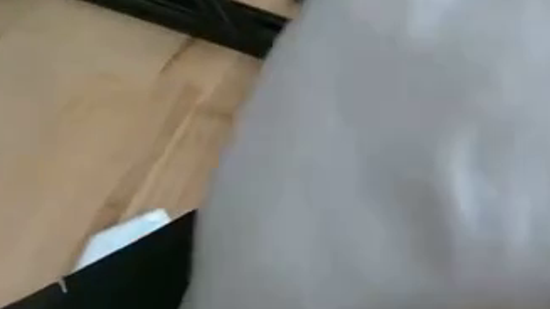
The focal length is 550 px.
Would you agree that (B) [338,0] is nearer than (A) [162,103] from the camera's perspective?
Yes

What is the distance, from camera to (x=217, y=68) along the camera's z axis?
0.56 m

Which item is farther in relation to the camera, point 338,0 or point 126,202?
point 126,202

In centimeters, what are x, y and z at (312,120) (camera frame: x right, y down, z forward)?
(0.5, -0.4, 7.0)

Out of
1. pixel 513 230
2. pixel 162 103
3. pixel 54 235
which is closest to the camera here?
pixel 513 230

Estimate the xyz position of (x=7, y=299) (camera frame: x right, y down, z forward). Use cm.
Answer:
(-14.7, 8.1, 33.3)

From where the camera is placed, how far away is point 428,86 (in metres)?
0.07

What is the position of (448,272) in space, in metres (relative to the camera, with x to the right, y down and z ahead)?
(0.022, 0.015, 0.066)

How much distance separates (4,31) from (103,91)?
0.377 ft

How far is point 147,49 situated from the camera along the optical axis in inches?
21.86

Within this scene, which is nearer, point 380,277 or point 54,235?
point 380,277

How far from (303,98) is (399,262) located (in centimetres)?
2.4

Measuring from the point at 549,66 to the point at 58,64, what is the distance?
500mm

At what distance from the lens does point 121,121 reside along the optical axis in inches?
18.43

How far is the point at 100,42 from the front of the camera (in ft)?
1.79

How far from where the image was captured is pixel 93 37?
55.2 cm

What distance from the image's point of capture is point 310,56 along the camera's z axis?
7.0 centimetres

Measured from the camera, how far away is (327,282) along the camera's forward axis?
0.07 m

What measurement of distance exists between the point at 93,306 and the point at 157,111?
426 mm

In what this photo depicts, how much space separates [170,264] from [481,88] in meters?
0.06

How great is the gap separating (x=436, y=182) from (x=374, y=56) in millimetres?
18

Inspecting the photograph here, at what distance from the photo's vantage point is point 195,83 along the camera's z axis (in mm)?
533

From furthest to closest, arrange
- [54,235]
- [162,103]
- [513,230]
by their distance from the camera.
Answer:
[162,103], [54,235], [513,230]
